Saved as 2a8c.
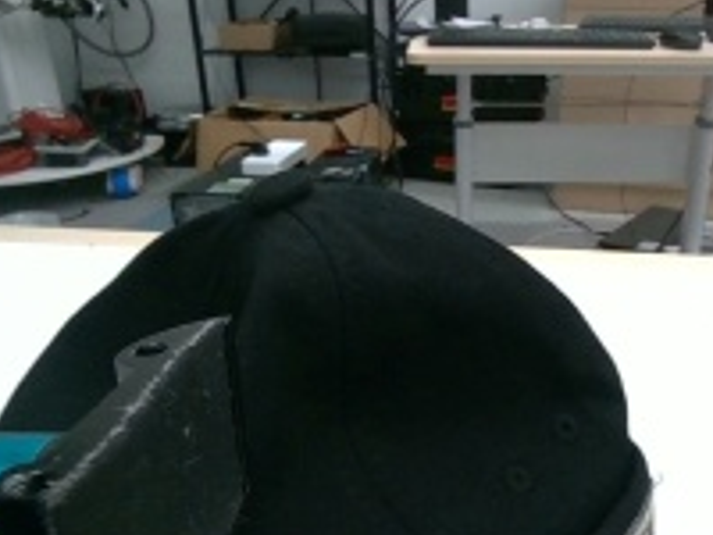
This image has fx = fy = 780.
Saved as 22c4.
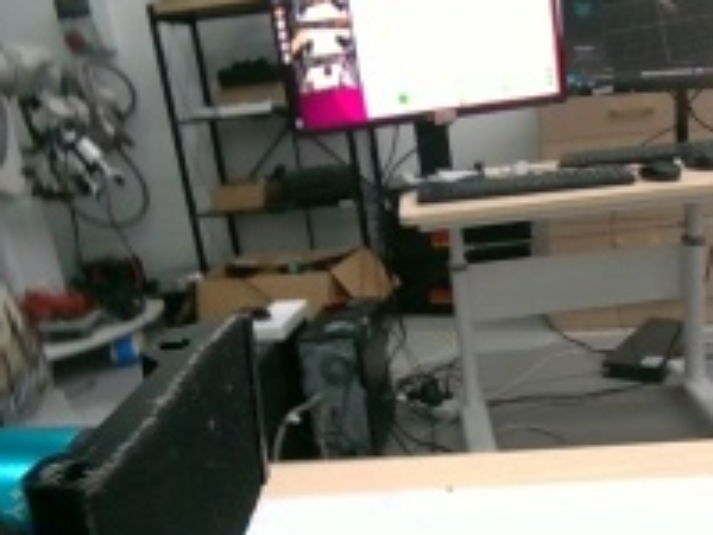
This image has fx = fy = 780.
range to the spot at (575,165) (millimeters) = 1779
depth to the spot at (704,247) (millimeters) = 1835
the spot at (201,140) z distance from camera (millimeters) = 3570
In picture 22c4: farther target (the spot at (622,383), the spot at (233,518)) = spot at (622,383)
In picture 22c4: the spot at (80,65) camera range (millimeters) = 3470
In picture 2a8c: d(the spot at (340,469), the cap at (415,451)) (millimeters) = 20
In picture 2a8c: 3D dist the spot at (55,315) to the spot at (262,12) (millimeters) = 3292
